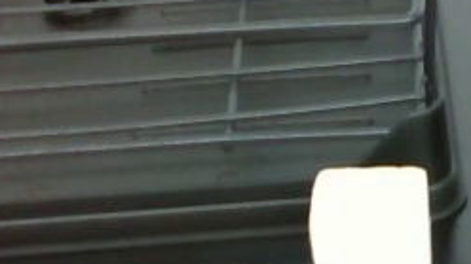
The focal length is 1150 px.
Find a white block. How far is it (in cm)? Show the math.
Location: (371, 215)
Opposite edges: (310, 235), (430, 235)
Size in pixels = 430 - 310 = 120 px
Real size ≈ 3.9 cm
Depth = focal length × real size / size in pixels = 1150 × 3.9 / 120 = 37.4 cm
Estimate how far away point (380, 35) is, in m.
0.506
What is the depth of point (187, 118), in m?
0.442
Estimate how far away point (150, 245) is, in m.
0.413
